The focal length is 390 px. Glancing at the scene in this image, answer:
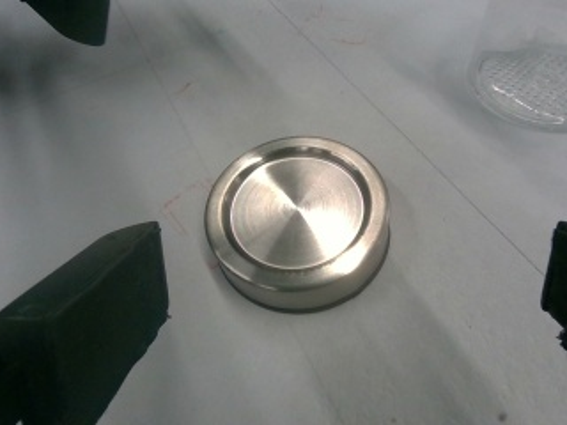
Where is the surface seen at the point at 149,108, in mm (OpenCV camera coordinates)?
(-73, -58, 221)

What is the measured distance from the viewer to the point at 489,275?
14.0 cm

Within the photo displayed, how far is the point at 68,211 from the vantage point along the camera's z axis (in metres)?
0.188

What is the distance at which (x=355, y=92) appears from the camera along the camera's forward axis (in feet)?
0.679

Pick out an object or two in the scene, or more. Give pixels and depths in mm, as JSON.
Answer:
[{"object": "metal lid", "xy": [298, 220], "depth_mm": 146}]

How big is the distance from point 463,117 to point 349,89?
6.2 centimetres

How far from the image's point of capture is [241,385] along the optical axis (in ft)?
0.438

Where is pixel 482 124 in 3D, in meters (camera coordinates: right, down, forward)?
(0.099, -0.043, 0.182)

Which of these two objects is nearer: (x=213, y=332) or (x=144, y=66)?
(x=213, y=332)

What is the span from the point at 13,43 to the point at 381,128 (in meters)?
0.255

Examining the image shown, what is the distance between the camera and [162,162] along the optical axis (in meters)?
0.197

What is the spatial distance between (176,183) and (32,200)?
70 millimetres

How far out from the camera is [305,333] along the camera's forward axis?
13.9cm

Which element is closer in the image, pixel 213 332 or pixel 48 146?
pixel 213 332

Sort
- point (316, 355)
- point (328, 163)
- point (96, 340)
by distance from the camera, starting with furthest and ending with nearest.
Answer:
point (328, 163) → point (316, 355) → point (96, 340)

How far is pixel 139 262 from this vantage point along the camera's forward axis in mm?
78

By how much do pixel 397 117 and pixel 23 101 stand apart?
21.5 cm

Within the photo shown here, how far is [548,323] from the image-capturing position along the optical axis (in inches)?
5.01
